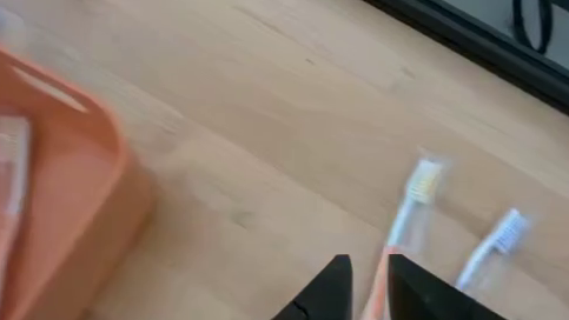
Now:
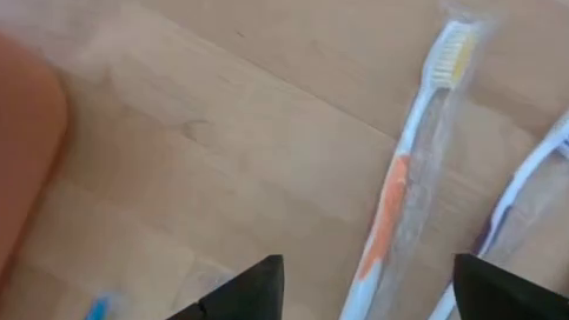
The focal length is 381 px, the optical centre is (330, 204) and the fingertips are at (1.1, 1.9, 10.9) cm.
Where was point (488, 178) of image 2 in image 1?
[448, 265]
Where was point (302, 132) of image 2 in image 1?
[320, 225]
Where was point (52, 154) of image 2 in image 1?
[137, 229]
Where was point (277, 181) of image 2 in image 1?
[302, 259]
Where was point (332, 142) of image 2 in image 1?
[342, 234]
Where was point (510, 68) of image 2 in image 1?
[461, 192]
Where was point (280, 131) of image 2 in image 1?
[306, 223]
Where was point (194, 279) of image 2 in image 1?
out of view
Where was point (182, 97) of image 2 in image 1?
[236, 195]
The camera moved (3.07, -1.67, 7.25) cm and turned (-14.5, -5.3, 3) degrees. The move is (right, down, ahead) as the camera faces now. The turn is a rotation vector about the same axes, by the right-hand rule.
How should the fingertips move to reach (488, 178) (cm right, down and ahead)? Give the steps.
In image 1: (448, 265)
Lens distortion: small
Corrected for the turn = (448, 265) rotated by (14.5, 5.3, -3) degrees = (488, 161)
Parallax in y = 161 - 178 = -17 px
Pixels from centre = 161 - 204 = -43 px
Depth = (focal length * move down - pixels from centre * move ahead) / parallax = (381 * (-1.67) - (-43) * 7.25) / (-17) = (-636.27 - (-311.75)) / (-17) = -324.52 / (-17) = 19.1 cm
Right of the camera = (x - centre x) * depth / focal length = (488 - 330) * 19.1 / 381 = 7.9 cm
Down from the camera = (y - centre y) * depth / focal length = (178 - 204) * 19.1 / 381 = -1.3 cm
Offset = (right, down, depth) - fingertips = (7.9, -1.3, 19.1) - (1.1, 1.9, 10.9) = (6.8, -3.2, 8.2) cm
Between the fingers? no
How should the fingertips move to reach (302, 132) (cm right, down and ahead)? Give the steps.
In image 1: (320, 225)
Lens distortion: small
Corrected for the turn = (320, 225) rotated by (14.5, 5.3, -3) degrees = (354, 127)
Parallax in x = 354 - 302 = 52 px
Pixels from centre = 354 - 330 = 24 px
Depth = (focal length * move right - pixels from centre * move ahead) / parallax = (381 * 3.07 - 24 * 7.25) / 52 = (1169.67 - 174) / 52 = 995.67 / 52 = 19.1 cm
Right of the camera = (x - centre x) * depth / focal length = (302 - 330) * 19.1 / 381 = -1.4 cm
Down from the camera = (y - centre y) * depth / focal length = (132 - 204) * 19.1 / 381 = -3.6 cm
Offset = (right, down, depth) - fingertips = (-1.4, -3.6, 19.1) - (1.1, 1.9, 10.9) = (-2.5, -5.5, 8.2) cm
Between the fingers? no
